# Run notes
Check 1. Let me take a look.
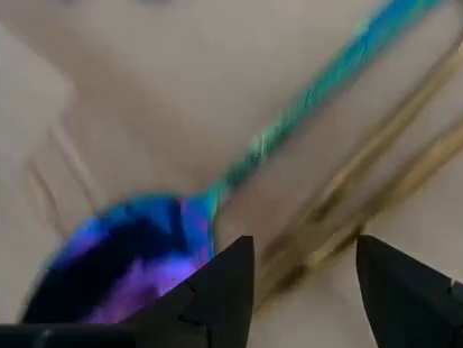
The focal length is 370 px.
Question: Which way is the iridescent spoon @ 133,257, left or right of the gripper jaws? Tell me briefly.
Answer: Left for the iridescent spoon @ 133,257.

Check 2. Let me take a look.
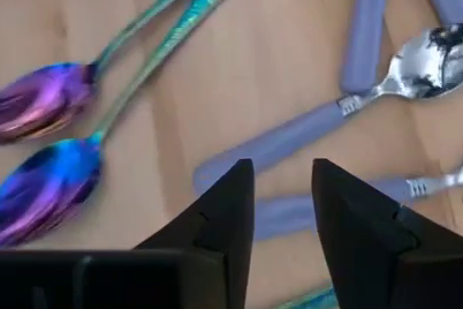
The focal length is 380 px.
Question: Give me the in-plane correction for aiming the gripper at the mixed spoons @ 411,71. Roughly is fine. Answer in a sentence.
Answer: Adjust 7 centimeters to the right and 1 centimeter up.

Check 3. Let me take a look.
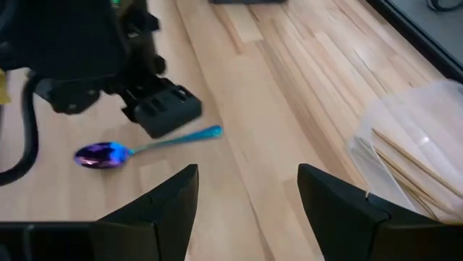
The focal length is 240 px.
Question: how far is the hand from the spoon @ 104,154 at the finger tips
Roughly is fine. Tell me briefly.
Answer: About 27 centimeters straight-line.

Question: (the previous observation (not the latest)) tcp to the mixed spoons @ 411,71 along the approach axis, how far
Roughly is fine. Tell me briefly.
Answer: Estimated 9 centimeters.

